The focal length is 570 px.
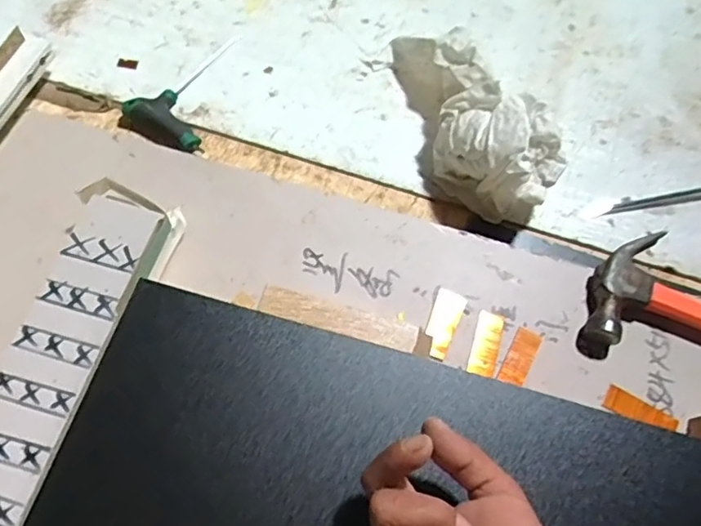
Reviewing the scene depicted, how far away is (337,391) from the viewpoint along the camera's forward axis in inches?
13.96

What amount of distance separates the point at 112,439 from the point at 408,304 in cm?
21.8

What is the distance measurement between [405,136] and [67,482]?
365mm

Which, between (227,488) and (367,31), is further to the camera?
(367,31)

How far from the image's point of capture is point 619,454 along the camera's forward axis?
0.353 m

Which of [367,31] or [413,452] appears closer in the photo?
[413,452]

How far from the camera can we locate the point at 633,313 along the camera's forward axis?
0.429 meters

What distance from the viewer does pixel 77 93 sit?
0.491 m

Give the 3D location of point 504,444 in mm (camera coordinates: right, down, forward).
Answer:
(96, 114, 354)

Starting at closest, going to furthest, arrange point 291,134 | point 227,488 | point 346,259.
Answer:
point 227,488 → point 346,259 → point 291,134

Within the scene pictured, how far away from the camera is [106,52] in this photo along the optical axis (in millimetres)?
509

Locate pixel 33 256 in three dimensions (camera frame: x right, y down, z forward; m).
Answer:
(-0.228, -0.005, 0.407)

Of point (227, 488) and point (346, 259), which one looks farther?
point (346, 259)

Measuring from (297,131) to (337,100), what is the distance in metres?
0.050

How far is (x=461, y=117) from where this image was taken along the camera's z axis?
0.455 m

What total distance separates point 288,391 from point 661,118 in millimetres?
447

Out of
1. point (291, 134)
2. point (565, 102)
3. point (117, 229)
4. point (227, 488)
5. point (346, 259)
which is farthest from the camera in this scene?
point (565, 102)

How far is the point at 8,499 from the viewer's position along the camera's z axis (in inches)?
12.32

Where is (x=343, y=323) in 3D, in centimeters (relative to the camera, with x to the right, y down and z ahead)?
(-0.5, 3.9, 37.1)

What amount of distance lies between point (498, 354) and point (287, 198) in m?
0.199

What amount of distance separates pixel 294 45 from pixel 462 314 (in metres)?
0.300

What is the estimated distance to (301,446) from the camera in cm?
34.7

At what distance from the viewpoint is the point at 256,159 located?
1.582 feet
